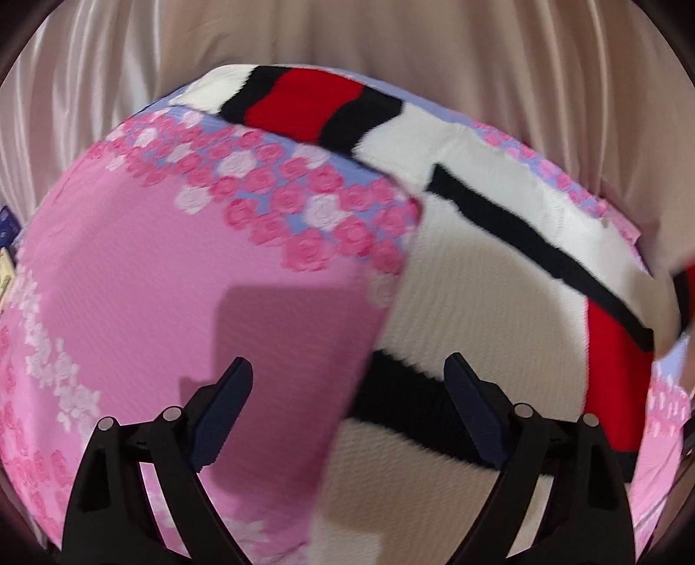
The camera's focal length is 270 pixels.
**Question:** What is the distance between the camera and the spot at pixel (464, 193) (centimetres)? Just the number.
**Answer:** 26.3

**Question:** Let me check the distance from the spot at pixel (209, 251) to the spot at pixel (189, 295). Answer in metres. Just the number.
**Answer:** 0.041

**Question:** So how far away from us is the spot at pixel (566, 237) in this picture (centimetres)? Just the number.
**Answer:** 27.1

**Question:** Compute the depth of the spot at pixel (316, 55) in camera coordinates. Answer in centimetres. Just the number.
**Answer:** 35.1

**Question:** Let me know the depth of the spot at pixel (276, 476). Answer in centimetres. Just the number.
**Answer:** 13.1

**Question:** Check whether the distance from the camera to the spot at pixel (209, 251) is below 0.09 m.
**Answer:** Nope.

